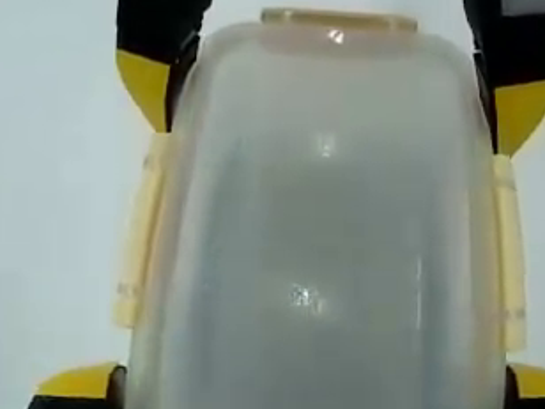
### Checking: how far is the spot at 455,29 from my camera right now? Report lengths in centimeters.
Its depth is about 21 cm.

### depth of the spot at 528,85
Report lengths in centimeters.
9 cm or so.

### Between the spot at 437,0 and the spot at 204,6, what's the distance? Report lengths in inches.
They're about 8 in apart.

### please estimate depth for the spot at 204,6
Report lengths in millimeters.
Estimated at 104 mm.

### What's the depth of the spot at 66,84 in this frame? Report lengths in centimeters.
Depth: 23 cm.

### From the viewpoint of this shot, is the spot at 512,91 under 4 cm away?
no

